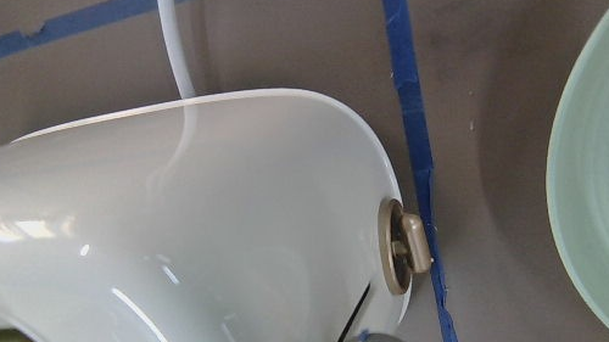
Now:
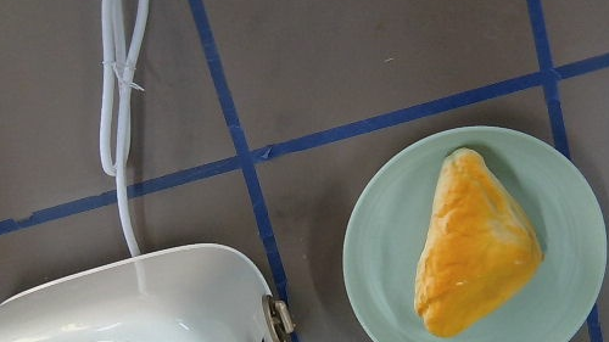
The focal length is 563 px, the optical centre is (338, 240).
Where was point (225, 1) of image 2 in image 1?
out of view
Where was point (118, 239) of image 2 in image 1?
[165, 67]
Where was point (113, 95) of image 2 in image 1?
out of view
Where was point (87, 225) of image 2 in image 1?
[118, 45]
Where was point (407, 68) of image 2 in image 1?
out of view
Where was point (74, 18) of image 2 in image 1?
out of view
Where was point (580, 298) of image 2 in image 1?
out of view
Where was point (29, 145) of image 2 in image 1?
out of view
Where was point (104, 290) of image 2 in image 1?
[81, 156]
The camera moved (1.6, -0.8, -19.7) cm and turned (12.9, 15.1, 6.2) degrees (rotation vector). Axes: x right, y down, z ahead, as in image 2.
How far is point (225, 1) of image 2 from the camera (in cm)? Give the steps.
Match in image 1: out of view, so can't triangulate
Estimated depth: about 41.4 cm
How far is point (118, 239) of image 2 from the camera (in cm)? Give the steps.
Match in image 1: (165, 67)
Lens distortion: small
Without the rotation = (165, 67) rotated by (-12.9, -15.1, -6.2) degrees = (-18, 216)
Disparity in x = -18 - 118 = -136 px
Pixels from centre = -18 - 338 = -356 px
Depth = (focal length * move right - pixels from centre * move ahead) / disparity = (563 * 1.6 - (-356) * (-19.7)) / (-136) = (900.8 - 7013.2) / (-136) = -6112.4 / (-136) = 44.9 cm
